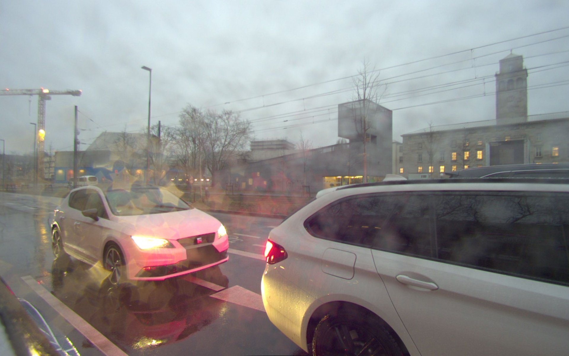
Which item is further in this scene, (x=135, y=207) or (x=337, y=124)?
(x=337, y=124)

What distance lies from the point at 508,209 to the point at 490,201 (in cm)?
12

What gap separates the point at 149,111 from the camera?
19.5 meters

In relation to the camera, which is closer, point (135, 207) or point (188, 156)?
point (135, 207)

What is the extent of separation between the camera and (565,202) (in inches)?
56.3

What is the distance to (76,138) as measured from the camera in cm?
3366

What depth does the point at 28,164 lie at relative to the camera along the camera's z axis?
142 feet

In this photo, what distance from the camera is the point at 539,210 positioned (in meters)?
1.54

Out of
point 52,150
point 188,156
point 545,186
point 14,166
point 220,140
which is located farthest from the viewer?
point 220,140

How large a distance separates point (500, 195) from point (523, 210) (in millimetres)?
141

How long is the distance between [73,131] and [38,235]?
3115cm

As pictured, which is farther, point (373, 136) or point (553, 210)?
point (373, 136)

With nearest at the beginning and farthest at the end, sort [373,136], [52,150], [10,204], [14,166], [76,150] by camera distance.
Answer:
[10,204], [76,150], [52,150], [373,136], [14,166]

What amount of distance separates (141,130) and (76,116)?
41075mm

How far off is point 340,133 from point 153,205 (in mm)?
41477

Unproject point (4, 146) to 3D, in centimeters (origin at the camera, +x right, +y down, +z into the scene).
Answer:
(-4796, -513, 5142)

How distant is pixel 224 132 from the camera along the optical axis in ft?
253

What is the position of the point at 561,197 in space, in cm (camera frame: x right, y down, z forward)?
(140, 10, 147)

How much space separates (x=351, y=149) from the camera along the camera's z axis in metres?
43.7

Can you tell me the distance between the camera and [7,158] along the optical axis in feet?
160

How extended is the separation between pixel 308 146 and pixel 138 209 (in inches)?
821

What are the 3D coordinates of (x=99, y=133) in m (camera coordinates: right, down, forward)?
(-21.84, -5.18, 35.78)

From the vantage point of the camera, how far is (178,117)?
251ft
